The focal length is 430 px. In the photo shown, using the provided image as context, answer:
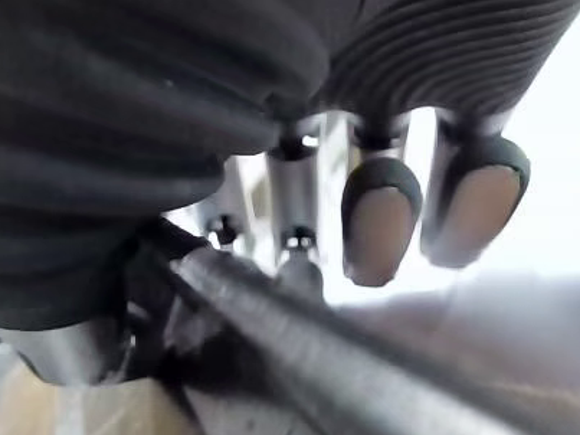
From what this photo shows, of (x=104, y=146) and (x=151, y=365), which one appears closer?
(x=104, y=146)

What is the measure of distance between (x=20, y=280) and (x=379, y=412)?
0.06 metres

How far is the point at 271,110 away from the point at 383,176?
3.5 cm

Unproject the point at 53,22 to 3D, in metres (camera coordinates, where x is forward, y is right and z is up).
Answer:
(0.050, -0.024, 0.020)

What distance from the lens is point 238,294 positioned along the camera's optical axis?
0.08 metres

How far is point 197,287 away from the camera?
0.08 meters

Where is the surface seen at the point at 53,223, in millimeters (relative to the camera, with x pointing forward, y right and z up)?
(68, -35, -1)

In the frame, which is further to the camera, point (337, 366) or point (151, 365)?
point (151, 365)

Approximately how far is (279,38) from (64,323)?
0.208ft

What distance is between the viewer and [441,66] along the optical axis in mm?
82

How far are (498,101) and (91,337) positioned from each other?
0.10 meters

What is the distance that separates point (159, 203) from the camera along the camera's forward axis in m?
0.07

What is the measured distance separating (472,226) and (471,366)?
34mm

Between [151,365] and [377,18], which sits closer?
[377,18]

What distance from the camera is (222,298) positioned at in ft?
0.26

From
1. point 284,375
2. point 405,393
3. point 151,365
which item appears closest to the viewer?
point 405,393

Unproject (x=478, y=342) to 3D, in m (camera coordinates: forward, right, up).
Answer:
(0.098, 0.044, -0.029)

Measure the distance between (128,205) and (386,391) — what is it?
0.149 feet

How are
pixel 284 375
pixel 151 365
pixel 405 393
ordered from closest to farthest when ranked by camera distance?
pixel 405 393 < pixel 284 375 < pixel 151 365

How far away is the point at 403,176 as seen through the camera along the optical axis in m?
0.10

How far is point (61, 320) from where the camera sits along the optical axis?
0.267 ft

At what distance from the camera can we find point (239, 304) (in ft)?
0.25

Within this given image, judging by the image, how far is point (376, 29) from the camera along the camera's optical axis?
7.2 centimetres
